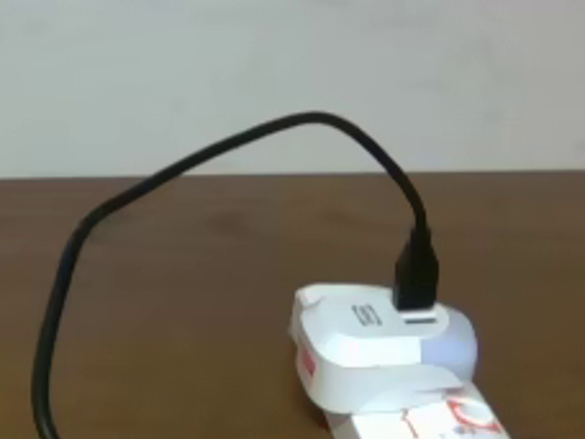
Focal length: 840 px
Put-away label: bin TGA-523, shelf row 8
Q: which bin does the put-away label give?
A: The label gives bin TGA-523.
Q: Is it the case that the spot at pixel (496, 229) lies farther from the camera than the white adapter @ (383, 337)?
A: yes
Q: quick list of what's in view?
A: Black cable, white device, brown surface, pale wall
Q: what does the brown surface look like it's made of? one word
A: Wood
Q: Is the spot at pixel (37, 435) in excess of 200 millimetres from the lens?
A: yes
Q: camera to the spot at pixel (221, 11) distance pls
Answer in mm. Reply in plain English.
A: The z-distance from the camera to the spot at pixel (221, 11) is 588 millimetres.
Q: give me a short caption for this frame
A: Black cable plugged into a white device
